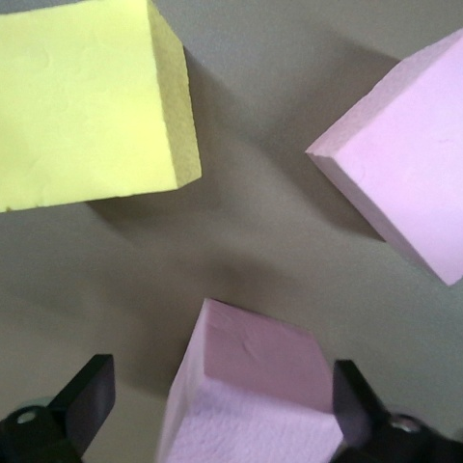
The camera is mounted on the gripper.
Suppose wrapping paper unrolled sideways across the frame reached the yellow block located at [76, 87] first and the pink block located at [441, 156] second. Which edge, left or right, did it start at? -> left
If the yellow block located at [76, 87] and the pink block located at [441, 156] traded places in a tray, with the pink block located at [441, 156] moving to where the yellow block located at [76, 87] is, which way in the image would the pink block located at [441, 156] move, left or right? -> left
